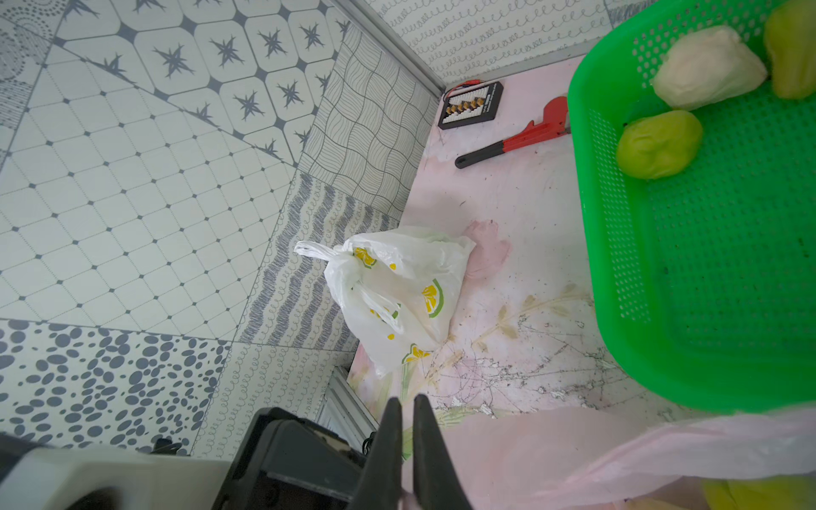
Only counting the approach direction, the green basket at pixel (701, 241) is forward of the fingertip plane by 21.2cm.
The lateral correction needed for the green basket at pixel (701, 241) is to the right.
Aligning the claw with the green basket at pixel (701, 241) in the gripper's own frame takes 31.1cm to the right and 3.9cm down.
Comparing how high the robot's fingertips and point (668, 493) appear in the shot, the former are higher.
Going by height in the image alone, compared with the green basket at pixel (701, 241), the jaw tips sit lower.
